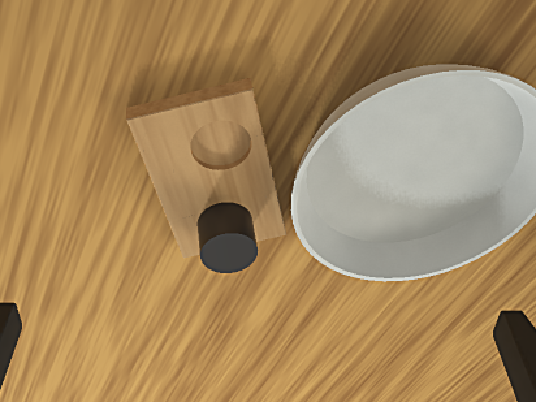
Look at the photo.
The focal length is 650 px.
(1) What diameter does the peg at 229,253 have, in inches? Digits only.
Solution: 1.2
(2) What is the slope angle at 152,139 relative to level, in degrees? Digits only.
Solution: 0
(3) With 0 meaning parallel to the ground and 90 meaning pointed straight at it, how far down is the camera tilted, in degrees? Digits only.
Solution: 47
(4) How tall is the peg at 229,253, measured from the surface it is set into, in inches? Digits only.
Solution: 0.9
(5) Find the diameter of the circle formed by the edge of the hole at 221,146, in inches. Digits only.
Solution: 1.2
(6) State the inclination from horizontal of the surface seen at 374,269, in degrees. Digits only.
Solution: 71
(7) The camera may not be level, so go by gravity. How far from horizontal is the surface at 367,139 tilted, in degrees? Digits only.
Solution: 0
